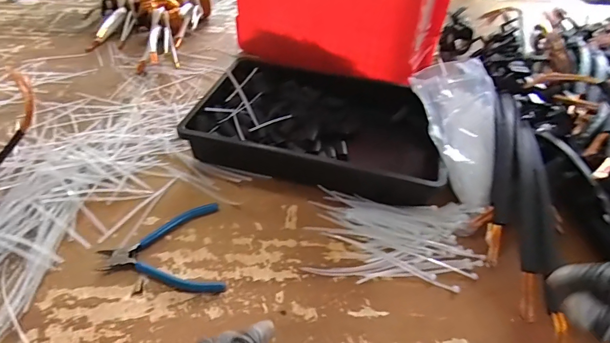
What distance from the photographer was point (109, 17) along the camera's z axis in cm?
86.0

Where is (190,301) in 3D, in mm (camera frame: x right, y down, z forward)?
(-124, 140, 420)

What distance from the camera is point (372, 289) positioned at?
44.2 cm

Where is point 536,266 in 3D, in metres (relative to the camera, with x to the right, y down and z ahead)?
(0.266, 0.110, 0.446)

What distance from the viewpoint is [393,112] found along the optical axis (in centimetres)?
67.0

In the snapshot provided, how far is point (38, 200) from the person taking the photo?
495mm

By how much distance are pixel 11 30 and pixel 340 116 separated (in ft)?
2.59

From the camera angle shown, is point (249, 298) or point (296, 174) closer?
point (249, 298)

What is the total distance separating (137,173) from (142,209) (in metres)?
0.07

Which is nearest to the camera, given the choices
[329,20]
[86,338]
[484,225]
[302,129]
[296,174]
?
[86,338]

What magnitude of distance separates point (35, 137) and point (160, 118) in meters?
0.18

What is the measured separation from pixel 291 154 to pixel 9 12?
2.935ft

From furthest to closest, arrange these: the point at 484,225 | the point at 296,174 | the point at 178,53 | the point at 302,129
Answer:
the point at 178,53 > the point at 302,129 > the point at 296,174 > the point at 484,225

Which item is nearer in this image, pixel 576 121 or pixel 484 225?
pixel 484 225

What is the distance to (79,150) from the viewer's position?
559 mm

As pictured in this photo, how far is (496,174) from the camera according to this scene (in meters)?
0.53

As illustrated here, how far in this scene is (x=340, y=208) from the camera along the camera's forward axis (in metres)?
0.52

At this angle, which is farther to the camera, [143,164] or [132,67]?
[132,67]

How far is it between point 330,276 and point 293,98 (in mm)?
326

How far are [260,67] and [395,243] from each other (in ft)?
1.32

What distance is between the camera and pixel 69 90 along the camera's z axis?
698 mm

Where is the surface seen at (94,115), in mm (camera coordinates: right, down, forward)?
(-350, -93, 646)

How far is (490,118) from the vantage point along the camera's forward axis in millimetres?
583
